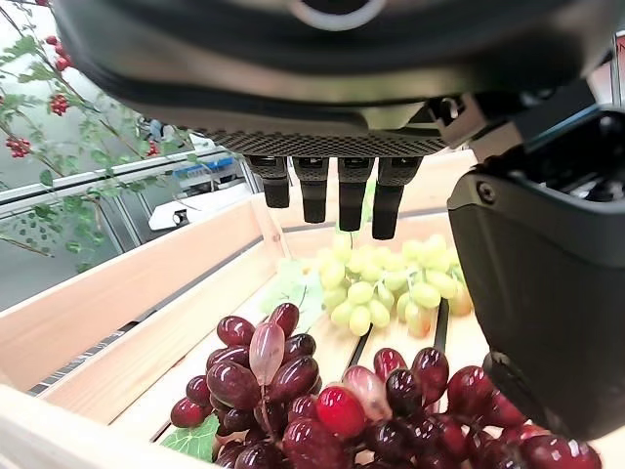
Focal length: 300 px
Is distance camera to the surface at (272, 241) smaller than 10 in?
no
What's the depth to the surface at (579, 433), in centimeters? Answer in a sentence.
The surface at (579, 433) has a depth from the camera of 7.1 cm.
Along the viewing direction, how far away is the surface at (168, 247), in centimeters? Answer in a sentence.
From the viewpoint of this photo, the surface at (168, 247) is 34.5 cm away.
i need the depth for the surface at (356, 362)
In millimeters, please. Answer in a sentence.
The z-distance from the camera to the surface at (356, 362) is 249 mm.
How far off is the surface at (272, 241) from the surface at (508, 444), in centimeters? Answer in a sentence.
The Euclidean distance from the surface at (508, 444) to the surface at (272, 241) measures 39.2 cm.
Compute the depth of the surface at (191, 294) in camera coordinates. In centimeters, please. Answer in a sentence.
Measured from the camera, the surface at (191, 294) is 35.6 cm away.
